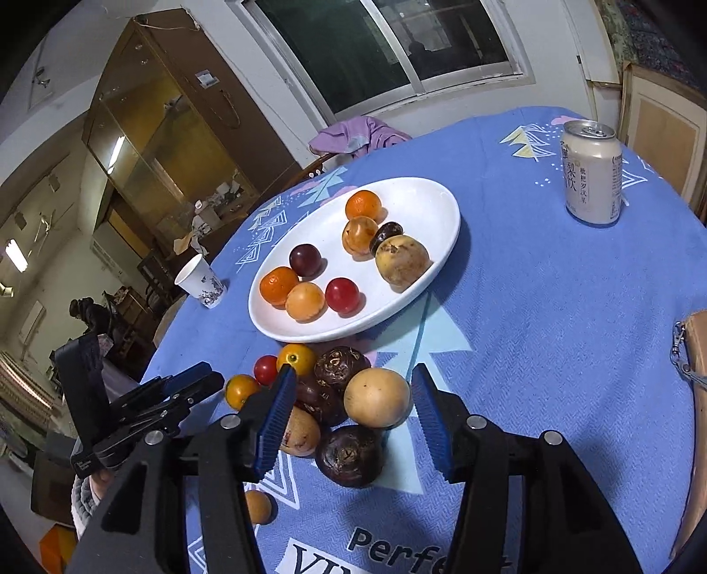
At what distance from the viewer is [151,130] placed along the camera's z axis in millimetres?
972

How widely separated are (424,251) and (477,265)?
0.054 meters

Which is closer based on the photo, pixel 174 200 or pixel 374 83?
pixel 374 83

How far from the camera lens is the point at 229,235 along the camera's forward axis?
1.255 m

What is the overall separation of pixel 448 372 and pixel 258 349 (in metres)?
0.216

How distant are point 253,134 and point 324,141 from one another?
17.12 inches

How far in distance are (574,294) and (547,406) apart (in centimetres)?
9.0

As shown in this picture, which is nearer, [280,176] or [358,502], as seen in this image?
[358,502]

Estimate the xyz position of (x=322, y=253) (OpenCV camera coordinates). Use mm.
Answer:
(-43, -62, 351)

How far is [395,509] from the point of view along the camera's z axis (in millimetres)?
129

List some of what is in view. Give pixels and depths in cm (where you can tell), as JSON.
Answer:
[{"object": "white oval plate", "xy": [442, 208], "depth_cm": 26.0}, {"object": "drink can", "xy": [592, 172]}, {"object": "round tan fruit", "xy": [378, 398], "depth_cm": 16.1}, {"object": "paper cup", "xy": [201, 278], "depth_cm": 41.2}, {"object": "small tan fruit", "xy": [256, 506], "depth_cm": 14.7}]

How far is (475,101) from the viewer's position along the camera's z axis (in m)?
0.930

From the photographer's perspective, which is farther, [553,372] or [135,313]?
[135,313]

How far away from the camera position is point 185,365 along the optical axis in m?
0.363

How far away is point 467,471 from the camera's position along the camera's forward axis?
64 mm

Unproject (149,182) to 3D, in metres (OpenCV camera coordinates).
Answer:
(-1.384, -0.799, 1.305)

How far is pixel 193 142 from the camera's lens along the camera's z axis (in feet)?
3.459

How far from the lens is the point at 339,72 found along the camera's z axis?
1090 millimetres
